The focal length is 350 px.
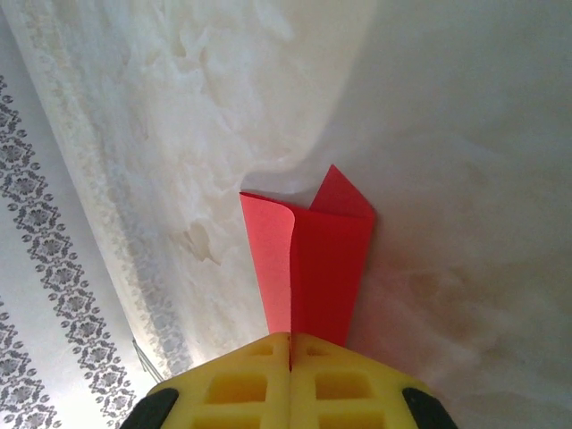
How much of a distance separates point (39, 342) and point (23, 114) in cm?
41.7

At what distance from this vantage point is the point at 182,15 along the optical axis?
0.141 m

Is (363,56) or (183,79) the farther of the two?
(183,79)

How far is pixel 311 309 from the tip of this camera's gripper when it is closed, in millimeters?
26

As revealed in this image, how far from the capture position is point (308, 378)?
6.8 centimetres

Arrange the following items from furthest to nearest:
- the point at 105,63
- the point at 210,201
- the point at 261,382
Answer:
1. the point at 105,63
2. the point at 210,201
3. the point at 261,382

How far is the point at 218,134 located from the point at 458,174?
105 millimetres

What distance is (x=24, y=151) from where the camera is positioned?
0.622 m

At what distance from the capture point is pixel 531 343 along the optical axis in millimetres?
76

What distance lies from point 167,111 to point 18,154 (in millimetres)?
600

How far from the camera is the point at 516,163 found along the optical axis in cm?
6.6

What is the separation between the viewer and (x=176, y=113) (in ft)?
0.585

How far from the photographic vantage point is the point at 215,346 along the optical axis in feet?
0.882

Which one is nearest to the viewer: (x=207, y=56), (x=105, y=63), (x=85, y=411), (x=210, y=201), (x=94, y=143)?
(x=207, y=56)

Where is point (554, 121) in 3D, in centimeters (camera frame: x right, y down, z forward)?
(4.6, -1.7, 6.0)

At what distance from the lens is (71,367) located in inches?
26.75

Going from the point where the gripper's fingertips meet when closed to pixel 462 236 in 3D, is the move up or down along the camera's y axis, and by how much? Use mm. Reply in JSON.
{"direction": "up", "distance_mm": 31}

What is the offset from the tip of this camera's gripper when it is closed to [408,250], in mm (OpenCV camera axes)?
(32, -27, 0)

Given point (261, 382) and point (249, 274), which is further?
point (249, 274)

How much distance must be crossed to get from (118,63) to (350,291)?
206 millimetres

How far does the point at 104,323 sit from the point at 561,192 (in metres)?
0.804

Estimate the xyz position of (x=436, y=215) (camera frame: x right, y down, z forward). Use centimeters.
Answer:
(3.6, -0.1, 8.4)

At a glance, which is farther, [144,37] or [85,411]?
[85,411]

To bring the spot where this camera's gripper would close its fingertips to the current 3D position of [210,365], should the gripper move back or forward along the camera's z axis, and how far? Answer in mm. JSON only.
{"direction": "back", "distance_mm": 21}

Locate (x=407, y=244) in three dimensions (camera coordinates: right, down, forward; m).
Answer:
(0.032, 0.007, 0.093)

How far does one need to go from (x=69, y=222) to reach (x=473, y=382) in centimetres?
73.9

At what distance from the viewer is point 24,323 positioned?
2.074ft
